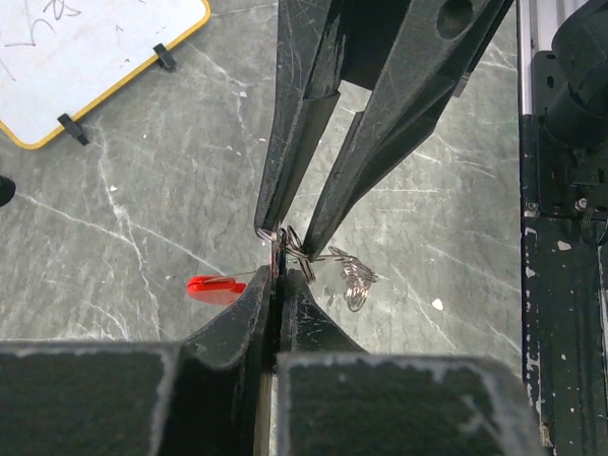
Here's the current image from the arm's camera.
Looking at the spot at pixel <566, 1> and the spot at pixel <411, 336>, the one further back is the spot at pixel <566, 1>.
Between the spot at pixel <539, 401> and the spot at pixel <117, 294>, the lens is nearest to the spot at pixel <539, 401>.
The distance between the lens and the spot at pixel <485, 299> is 36.4 centimeters.
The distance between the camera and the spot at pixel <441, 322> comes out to 36.2 centimeters.
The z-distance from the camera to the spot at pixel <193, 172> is 46.4 centimeters.
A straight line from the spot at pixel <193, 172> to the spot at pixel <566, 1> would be 48.5 centimeters long.
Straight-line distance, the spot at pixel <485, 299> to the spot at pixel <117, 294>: 37.0 centimeters.
